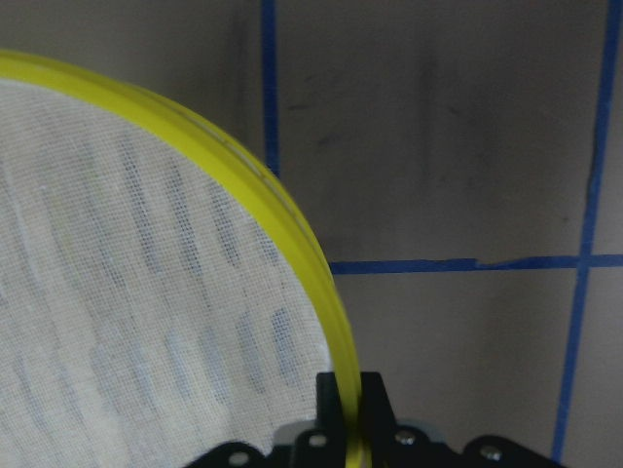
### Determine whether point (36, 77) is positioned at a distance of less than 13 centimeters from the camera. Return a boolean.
True

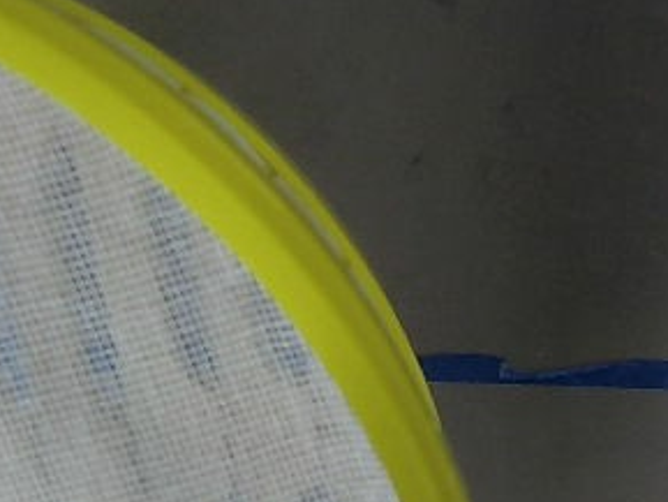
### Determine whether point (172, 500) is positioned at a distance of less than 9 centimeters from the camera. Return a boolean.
False

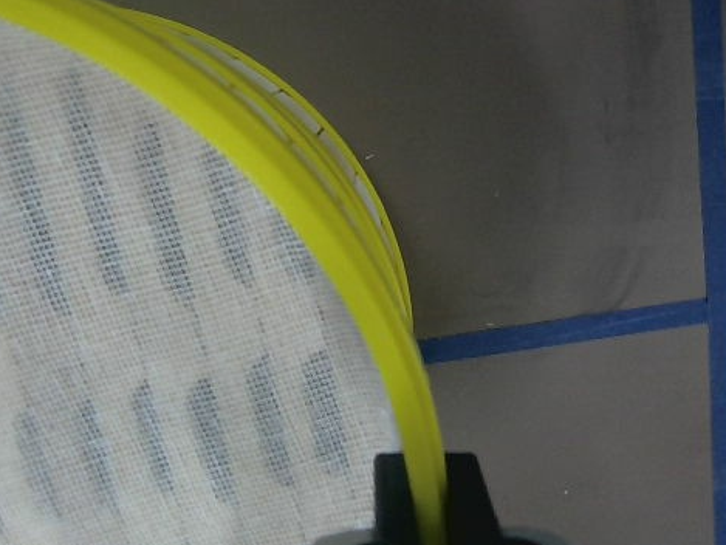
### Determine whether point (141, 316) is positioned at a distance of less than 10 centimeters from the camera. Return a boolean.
False

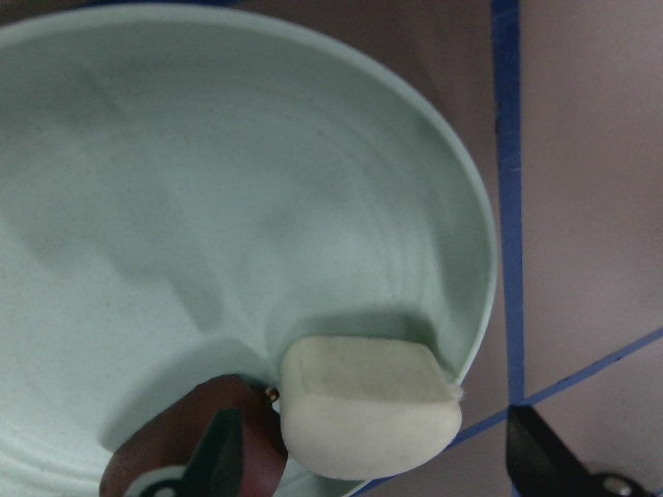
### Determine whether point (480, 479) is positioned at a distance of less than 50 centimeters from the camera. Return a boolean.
True

